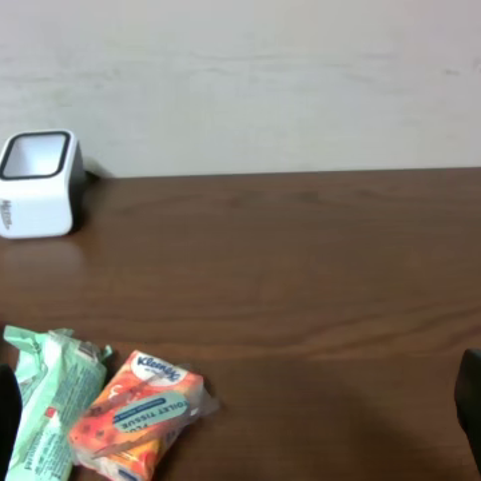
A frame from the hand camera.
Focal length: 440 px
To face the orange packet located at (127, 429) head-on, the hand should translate 5.5cm to the left and 11.9cm down.
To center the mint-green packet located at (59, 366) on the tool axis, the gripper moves 10.6cm to the left and 11.2cm down.
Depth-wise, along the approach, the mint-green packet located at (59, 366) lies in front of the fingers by 13.8cm.
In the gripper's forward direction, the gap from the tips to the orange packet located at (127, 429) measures 9.7cm.
